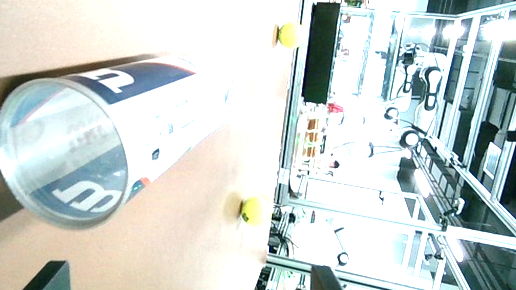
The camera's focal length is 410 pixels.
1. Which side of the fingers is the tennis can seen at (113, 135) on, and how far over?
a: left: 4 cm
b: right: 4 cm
a
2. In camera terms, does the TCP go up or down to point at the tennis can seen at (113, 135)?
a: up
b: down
a
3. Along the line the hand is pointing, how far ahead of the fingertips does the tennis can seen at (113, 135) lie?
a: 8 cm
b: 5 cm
b
